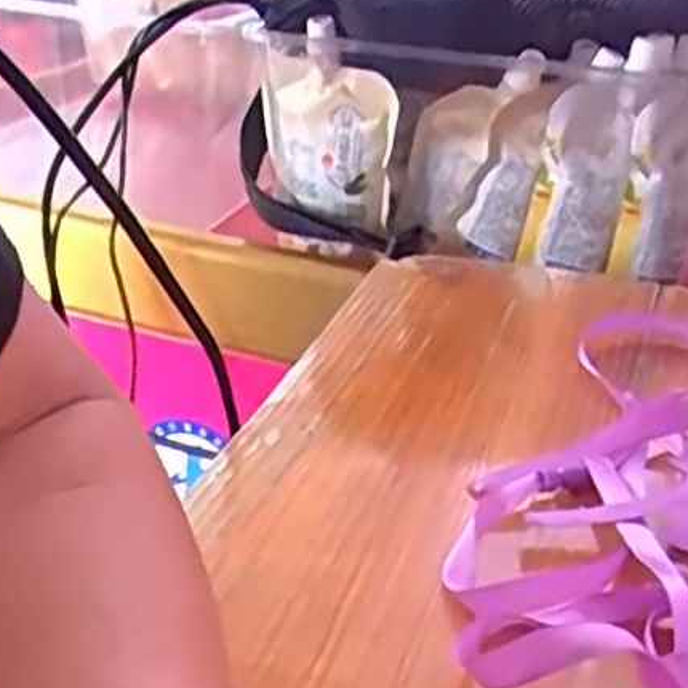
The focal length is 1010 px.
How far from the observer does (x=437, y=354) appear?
449 mm

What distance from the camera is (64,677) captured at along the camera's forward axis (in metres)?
0.191

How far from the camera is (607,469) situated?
34.7 centimetres

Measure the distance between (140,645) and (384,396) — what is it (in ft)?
0.746

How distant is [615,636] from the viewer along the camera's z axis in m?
0.244

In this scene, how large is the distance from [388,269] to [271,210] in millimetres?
125

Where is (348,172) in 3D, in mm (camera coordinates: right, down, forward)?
(3, -104, 611)

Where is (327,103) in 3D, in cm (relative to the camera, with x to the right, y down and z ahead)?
(-1.0, -14.3, 59.9)

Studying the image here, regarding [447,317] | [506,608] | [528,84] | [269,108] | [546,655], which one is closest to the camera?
[546,655]

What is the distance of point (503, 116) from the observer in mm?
580

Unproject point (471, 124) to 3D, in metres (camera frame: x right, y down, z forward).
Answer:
(0.074, -0.129, 0.589)

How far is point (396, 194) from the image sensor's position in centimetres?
62.5

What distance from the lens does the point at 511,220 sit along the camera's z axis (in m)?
0.596

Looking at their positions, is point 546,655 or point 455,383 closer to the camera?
point 546,655

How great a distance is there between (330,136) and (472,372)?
0.767ft

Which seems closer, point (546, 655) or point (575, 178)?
point (546, 655)

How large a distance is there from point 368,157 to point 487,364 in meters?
0.213

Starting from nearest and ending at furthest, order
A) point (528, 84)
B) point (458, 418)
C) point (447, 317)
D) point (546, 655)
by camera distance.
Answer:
point (546, 655)
point (458, 418)
point (447, 317)
point (528, 84)

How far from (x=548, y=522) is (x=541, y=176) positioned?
0.991ft

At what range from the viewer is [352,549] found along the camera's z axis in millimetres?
314

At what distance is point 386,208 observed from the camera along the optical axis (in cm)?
62.0

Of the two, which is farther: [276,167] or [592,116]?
[276,167]

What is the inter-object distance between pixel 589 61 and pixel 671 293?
0.495 feet
